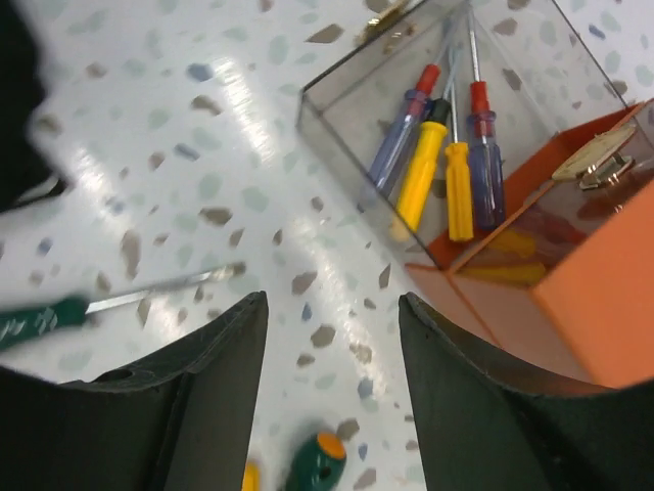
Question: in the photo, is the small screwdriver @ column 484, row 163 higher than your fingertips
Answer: Yep.

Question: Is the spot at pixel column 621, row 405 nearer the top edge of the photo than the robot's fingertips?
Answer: Nope.

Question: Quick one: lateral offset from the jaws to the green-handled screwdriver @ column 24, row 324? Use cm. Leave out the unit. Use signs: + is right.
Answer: -17.9

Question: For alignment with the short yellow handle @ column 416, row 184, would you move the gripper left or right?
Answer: right

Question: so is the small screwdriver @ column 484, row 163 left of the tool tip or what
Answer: Nope.

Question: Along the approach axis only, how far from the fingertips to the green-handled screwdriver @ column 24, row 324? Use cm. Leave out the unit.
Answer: 3.3

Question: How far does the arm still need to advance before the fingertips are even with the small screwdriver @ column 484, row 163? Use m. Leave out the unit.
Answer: 0.142

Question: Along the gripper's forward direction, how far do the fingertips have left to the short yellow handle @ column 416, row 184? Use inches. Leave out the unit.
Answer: 4.8

